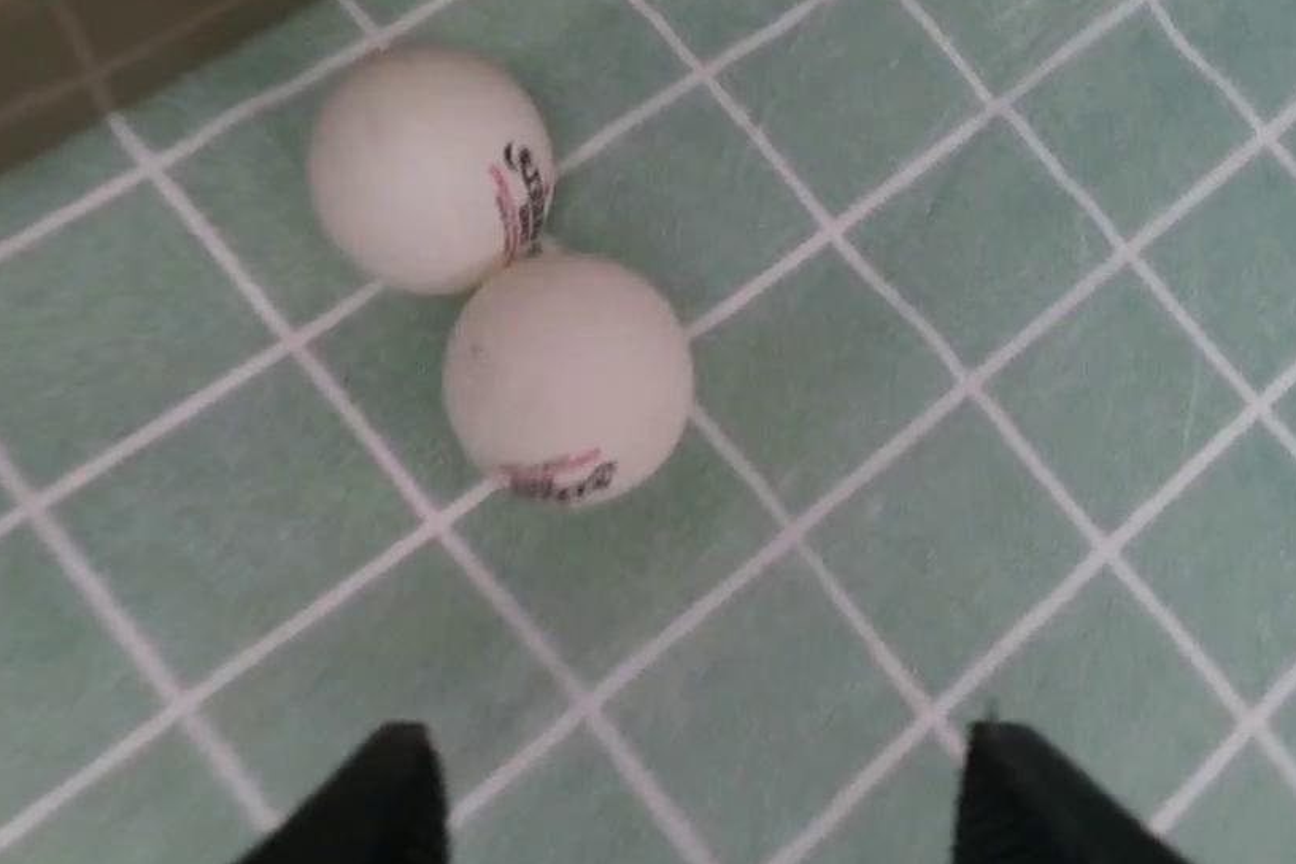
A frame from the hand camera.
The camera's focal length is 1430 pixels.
Would the ball at x=434, y=170 make it through a 0.03 m-wide passage? Answer in JSON.
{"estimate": false}
Tell me the distance from the viewpoint to the ball at x=434, y=170. (in m) Answer in JSON.
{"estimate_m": 0.223}
